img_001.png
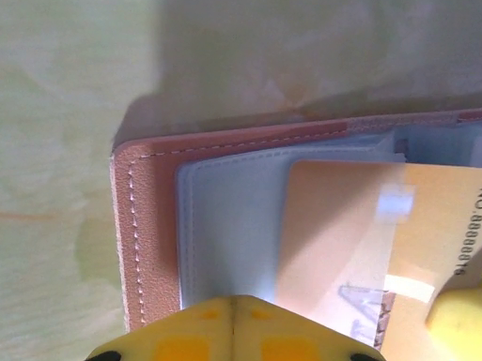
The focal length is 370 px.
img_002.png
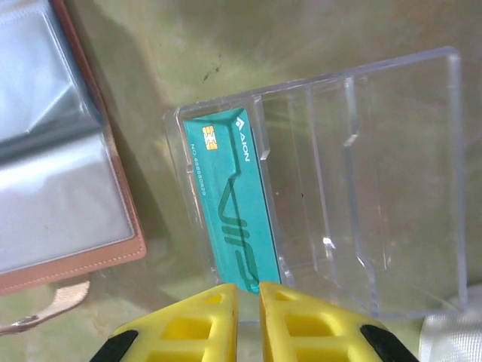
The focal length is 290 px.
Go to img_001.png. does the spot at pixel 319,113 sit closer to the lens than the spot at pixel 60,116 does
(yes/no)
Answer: no
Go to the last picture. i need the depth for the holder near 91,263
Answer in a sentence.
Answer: The holder near 91,263 lies at roughly 6.6 in from the camera.
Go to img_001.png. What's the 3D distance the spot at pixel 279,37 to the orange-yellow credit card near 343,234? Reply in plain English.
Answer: Straight-line distance, the spot at pixel 279,37 to the orange-yellow credit card near 343,234: 2.0 in.
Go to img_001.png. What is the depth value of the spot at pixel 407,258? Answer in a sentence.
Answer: The photo places the spot at pixel 407,258 at a depth of 3.9 in.
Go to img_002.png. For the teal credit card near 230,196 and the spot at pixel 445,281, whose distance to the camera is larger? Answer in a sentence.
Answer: Between the teal credit card near 230,196 and the spot at pixel 445,281, the more distant from the lens is the spot at pixel 445,281.
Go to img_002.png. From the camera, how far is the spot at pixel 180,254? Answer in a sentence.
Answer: From where the picture was taken, the spot at pixel 180,254 is about 7.1 in away.
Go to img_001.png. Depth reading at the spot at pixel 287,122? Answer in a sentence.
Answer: The spot at pixel 287,122 appears at a camera distance of 3.6 in.
